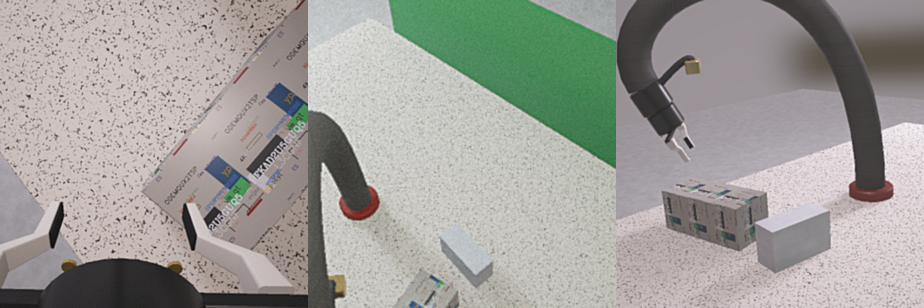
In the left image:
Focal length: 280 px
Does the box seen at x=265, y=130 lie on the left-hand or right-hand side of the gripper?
Right.

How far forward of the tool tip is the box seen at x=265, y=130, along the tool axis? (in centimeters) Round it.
Around 5 cm.

